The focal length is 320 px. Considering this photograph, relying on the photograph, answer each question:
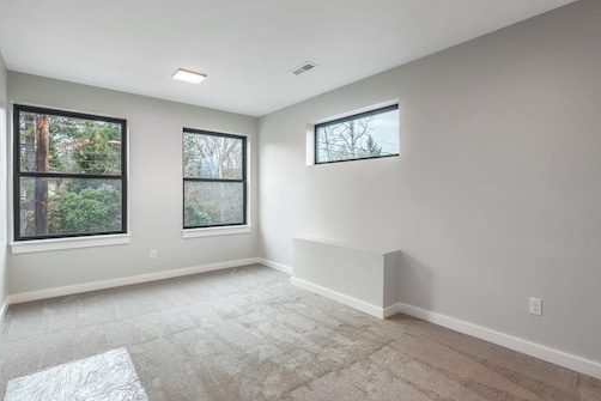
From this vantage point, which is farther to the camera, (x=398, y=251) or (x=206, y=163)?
(x=206, y=163)

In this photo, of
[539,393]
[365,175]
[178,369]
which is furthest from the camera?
[365,175]

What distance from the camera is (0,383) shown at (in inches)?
88.6

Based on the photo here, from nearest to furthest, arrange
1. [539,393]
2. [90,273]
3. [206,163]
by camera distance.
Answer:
1. [539,393]
2. [90,273]
3. [206,163]

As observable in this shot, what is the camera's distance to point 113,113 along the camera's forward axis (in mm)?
4246

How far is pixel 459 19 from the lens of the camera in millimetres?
2271

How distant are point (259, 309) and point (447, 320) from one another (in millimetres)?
1833

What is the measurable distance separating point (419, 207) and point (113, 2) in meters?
2.90

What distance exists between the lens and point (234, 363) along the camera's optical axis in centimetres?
235

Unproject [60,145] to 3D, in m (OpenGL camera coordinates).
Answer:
(-2.76, 0.65, -4.04)

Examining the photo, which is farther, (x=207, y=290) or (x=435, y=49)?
(x=207, y=290)

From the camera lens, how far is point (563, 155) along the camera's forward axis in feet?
6.73

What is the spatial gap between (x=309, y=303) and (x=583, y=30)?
328cm

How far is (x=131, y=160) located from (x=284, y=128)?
207 cm

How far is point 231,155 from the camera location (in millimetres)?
5357

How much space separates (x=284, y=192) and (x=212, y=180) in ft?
3.82

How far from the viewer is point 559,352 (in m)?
2.08

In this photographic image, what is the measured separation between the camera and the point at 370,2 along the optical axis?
2.15m

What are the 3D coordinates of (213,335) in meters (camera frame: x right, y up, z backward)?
(-0.71, -1.14, -2.81)

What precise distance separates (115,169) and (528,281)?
4.69 metres

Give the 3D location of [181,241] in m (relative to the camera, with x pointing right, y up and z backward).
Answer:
(-1.66, -0.58, -4.78)

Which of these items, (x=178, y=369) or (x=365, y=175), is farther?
(x=365, y=175)

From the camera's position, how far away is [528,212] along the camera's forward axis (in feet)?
7.33
